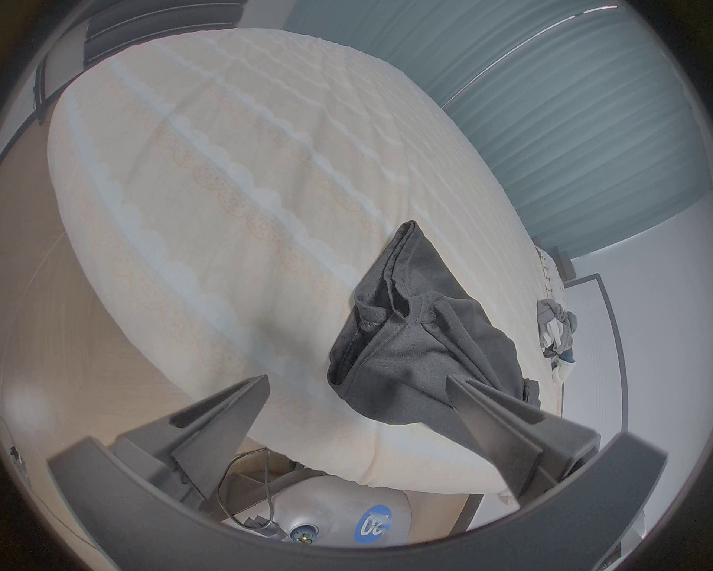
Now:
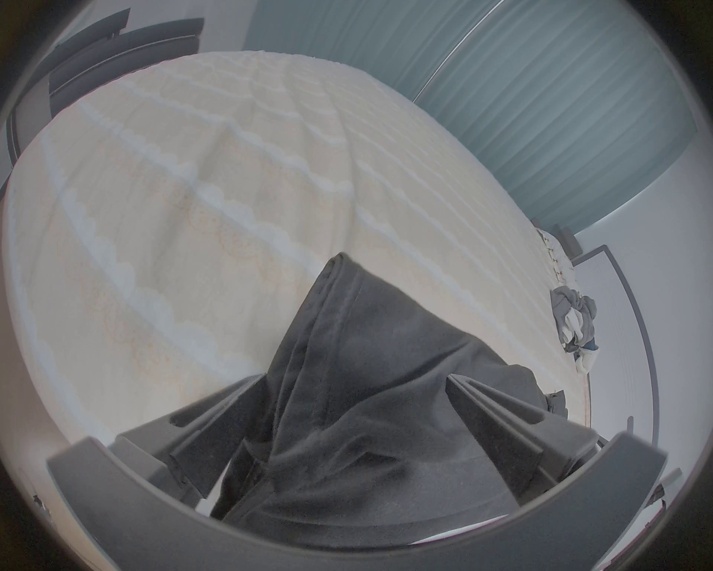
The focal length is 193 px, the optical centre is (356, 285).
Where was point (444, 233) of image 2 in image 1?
[460, 228]
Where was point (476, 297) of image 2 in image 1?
[478, 278]
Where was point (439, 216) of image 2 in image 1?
[458, 216]
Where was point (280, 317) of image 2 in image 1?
[372, 251]
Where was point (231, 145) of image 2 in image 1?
[327, 128]
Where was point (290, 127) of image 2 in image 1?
[363, 124]
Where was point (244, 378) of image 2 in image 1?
[351, 282]
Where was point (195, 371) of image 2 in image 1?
[321, 271]
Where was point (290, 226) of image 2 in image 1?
[373, 198]
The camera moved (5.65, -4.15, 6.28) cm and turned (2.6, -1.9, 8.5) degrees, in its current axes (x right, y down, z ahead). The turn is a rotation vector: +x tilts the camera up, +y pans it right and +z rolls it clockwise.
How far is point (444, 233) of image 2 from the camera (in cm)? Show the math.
Match in image 1: (460, 228)
Lens distortion: too large to triangulate
Estimated depth ≈ 22.3 cm
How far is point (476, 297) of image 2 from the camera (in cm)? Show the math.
Match in image 1: (478, 278)
Lens distortion: too large to triangulate
Estimated depth ≈ 20.4 cm
